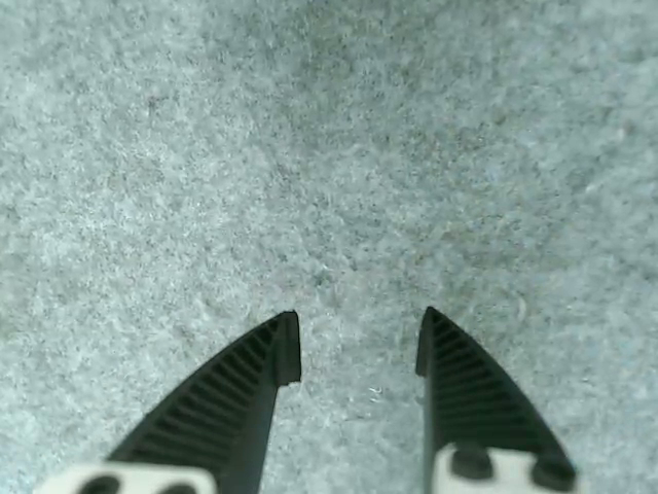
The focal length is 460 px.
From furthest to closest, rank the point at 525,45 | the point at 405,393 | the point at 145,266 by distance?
the point at 405,393 > the point at 145,266 > the point at 525,45

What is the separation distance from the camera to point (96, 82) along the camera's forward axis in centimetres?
16.2

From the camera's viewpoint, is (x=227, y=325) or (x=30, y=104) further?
(x=227, y=325)

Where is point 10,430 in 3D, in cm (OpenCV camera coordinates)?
(-14.7, 8.4, 21.4)

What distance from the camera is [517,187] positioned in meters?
0.175

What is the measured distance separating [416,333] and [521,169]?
3.07 inches

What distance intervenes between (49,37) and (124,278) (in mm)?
89

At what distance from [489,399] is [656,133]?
13.9 cm

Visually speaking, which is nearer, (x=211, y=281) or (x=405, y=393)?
(x=211, y=281)

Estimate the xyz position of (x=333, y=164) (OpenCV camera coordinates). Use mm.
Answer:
(2, -31, 172)

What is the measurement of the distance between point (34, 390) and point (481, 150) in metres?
0.214

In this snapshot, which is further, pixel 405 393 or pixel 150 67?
pixel 405 393

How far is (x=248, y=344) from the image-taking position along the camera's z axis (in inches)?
4.54

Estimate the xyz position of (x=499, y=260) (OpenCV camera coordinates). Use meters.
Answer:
(0.068, 0.005, 0.186)

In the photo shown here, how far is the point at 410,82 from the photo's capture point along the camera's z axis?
0.532 feet

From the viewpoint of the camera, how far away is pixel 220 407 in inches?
3.74

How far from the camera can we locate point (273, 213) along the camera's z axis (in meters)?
0.179

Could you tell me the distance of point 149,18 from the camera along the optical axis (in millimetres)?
154

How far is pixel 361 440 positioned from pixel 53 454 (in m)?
0.145

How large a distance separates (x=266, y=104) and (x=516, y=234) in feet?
0.351

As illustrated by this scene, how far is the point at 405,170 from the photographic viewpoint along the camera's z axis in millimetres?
173

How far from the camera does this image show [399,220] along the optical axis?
0.590 ft

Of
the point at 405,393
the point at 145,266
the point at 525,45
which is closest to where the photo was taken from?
the point at 525,45
